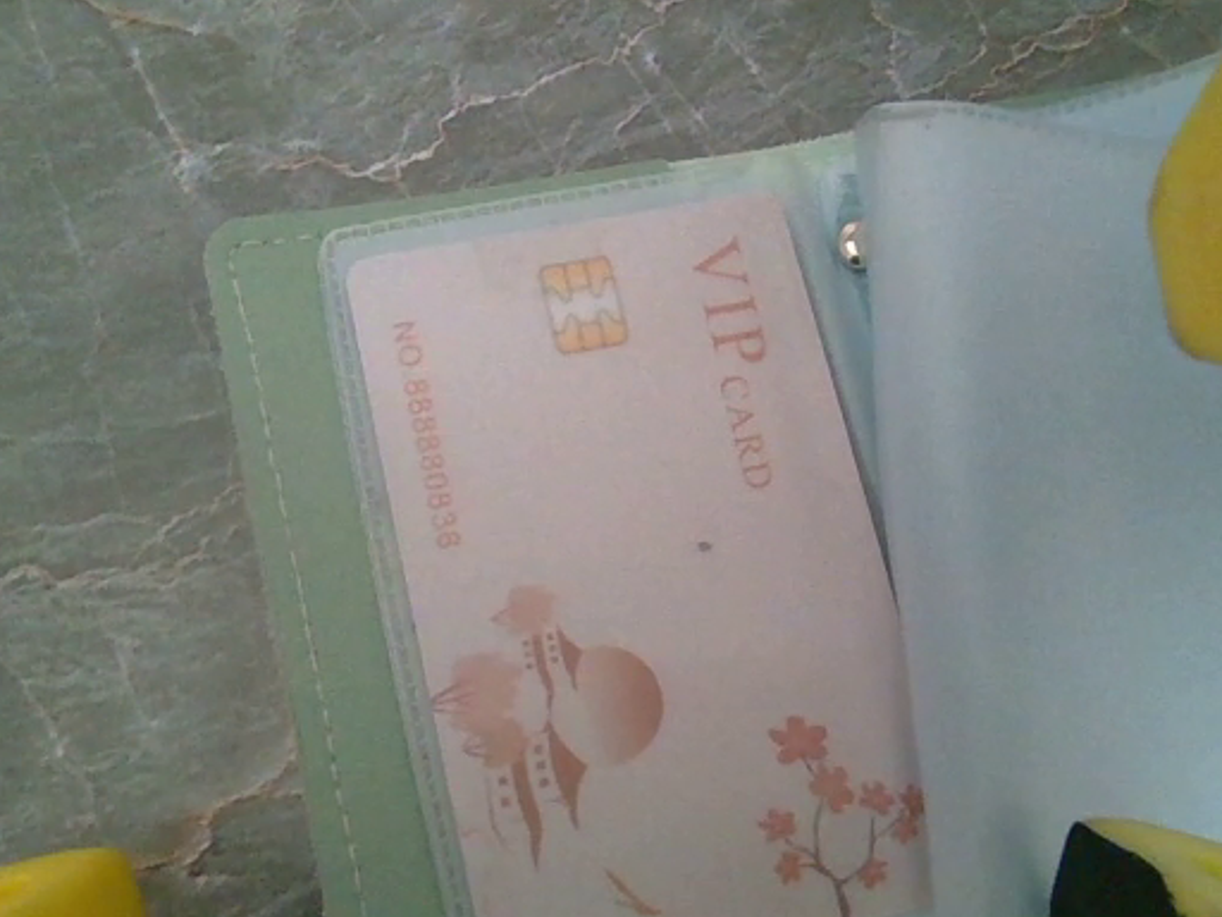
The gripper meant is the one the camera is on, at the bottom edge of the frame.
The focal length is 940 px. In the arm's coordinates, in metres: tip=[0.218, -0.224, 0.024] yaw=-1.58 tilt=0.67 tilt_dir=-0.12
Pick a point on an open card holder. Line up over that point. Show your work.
Open card holder: pixel (361, 667)
Spot straight below the gripper: (588, 860)
Error right in the image ≈ -0.026 m
Error up in the image ≈ 0.021 m
Image right, in the arm's axes = (cos(yaw), sin(yaw)) = (cos(-1.58), sin(-1.58)) = (-0.009, -1.000)
Image up, in the arm's axes = (-sin(yaw), cos(yaw)) = (1.000, -0.009)
Move = error right × image right + error up × image up = -0.026 × (-0.009, -1.000) + 0.021 × (1.000, -0.009) = (0.021, 0.026) m
Target = tip + move = (0.218, -0.224) + (0.021, 0.026) = (0.239, -0.198) m
Length of the move = √(0.021² + 0.026²) = 0.033 m
Lined up before the move (within 0.02 m)? 0.033 ≥ 0.02, so no
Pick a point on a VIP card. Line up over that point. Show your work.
VIP card: pixel (631, 617)
Spot straight below the gripper: (588, 860)
Error right in the image ≈ 0.005 m
Error up in the image ≈ 0.026 m
Image right, in the arm's axes = (cos(yaw), sin(yaw)) = (cos(-1.58), sin(-1.58)) = (-0.009, -1.000)
Image up, in the arm's axes = (-sin(yaw), cos(yaw)) = (1.000, -0.009)
Move = error right × image right + error up × image up = 0.005 × (-0.009, -1.000) + 0.026 × (1.000, -0.009) = (0.026, -0.005) m
Target = tip + move = (0.218, -0.224) + (0.026, -0.005) = (0.244, -0.229) m
Length of the move = √(0.026² + (-0.005)²) = 0.026 m
Lined up before the move (within 0.02 m)? 0.026 ≥ 0.02, so no
